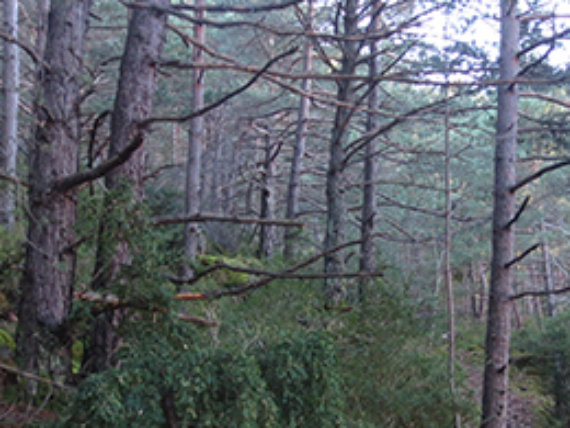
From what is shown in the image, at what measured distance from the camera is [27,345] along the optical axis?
5.05 m

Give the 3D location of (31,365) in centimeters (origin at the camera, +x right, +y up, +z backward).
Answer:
(-166, -102, -500)

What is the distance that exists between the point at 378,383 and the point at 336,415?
354 centimetres

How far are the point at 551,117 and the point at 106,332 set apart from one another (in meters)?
7.51

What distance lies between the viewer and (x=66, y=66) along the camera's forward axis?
516 cm

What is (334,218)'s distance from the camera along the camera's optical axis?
11.4 metres

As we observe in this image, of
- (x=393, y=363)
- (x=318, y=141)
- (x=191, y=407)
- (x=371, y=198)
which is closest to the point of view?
(x=191, y=407)

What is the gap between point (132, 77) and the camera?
514 centimetres

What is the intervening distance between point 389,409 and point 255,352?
3917 mm

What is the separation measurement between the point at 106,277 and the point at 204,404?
1.37m

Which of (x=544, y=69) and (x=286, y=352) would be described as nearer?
(x=286, y=352)

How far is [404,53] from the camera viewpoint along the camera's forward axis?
12.3 meters

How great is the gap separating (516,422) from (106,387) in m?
14.1

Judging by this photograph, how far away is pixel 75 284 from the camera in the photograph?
5652mm

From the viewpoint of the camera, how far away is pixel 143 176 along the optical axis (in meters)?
5.55

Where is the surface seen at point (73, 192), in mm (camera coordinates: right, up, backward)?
(-1457, 153, -5227)

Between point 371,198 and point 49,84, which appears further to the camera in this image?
point 371,198

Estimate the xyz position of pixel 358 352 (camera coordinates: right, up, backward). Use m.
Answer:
(0.85, -1.55, -7.77)

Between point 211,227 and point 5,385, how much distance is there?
13530 millimetres

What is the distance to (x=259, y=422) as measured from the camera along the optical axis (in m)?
4.10

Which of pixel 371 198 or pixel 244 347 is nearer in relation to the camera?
pixel 244 347

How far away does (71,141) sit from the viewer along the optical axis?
524cm

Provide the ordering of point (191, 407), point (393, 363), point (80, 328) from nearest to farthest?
point (191, 407) < point (80, 328) < point (393, 363)
